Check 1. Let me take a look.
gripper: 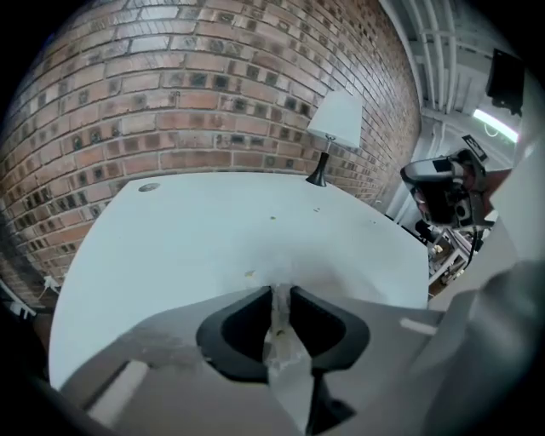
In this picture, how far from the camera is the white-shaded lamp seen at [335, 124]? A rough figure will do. Approximately 35 cm.
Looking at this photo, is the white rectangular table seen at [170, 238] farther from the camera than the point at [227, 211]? Nope.
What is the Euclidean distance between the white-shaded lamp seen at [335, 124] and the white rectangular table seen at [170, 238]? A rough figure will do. Approximately 53 cm.
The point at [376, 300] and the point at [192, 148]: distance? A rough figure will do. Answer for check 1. Approximately 56 cm.
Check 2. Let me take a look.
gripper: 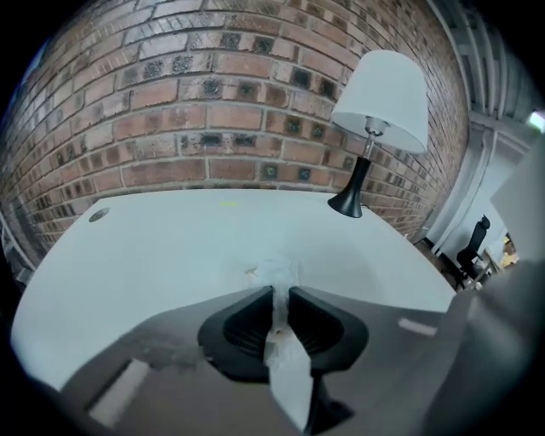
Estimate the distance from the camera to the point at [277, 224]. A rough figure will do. Approximately 22 cm.
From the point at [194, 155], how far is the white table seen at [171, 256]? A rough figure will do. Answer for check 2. Approximately 23 cm.
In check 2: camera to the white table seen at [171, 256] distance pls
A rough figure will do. Approximately 13 cm.
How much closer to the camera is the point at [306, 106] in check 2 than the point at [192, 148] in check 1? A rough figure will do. 9 cm.
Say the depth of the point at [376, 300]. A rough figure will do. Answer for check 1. Approximately 13 cm.
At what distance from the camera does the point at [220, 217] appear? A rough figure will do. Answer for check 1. Approximately 21 cm.
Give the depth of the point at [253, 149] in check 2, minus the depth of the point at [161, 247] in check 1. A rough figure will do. 14 cm.
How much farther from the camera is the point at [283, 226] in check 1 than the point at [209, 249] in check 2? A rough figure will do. 8 cm.
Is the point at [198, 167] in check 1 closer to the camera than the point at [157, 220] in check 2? Nope.
